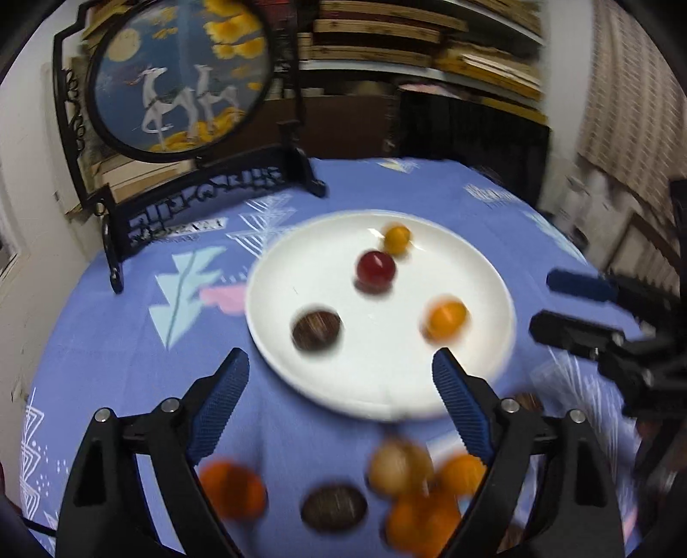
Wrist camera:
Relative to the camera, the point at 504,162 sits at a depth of forty-one inches.
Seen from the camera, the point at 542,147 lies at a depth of thirty-nine inches.
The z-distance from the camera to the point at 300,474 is six inches.
